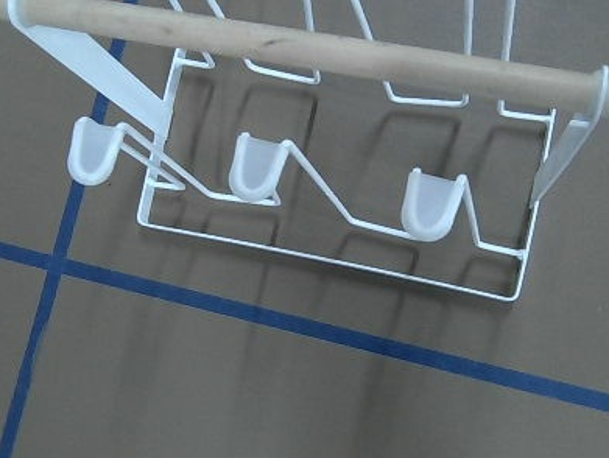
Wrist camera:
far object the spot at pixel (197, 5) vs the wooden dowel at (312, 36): the spot at pixel (197, 5)
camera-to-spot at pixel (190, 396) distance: 430 millimetres
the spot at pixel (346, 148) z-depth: 431 millimetres
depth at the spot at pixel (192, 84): 453 millimetres
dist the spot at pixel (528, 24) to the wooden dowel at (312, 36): 212 millimetres
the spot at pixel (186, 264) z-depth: 441 millimetres
